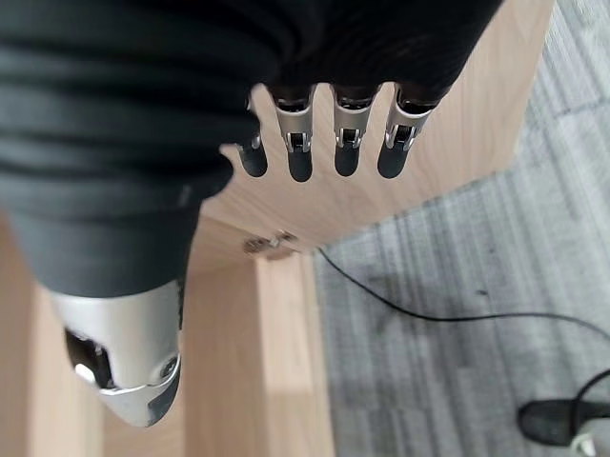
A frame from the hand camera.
**Please tell me the depth of pixel 211,208 as seen from the camera. Give it in meters.**
0.406

**How far from the camera would you say pixel 504,346 is? Give it in meters.**
0.497

**What's the distance to pixel 522,187 from the camera position? Give it in meters.**
0.525

**How far would I have to move to get from pixel 211,208 to pixel 92,194 in a straight line? Give it in meters.**
0.366

**Does the camera see pixel 583,63 at a greater distance than pixel 376,60?**
yes

**Pixel 351,318 is how far from the camera? Give it in meters.**
0.624

